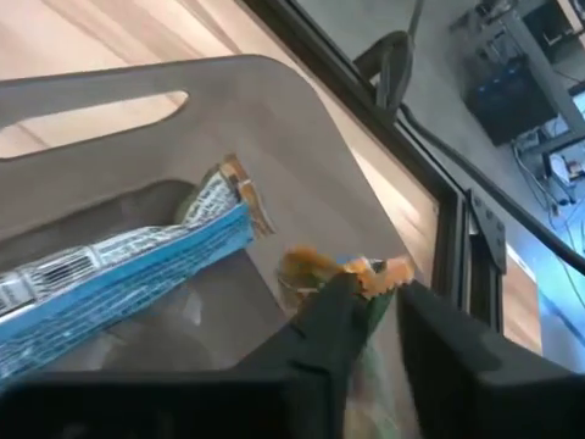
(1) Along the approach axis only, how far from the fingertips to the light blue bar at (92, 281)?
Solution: 1.8 cm.
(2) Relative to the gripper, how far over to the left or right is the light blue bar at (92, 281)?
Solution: 9.0 cm left.
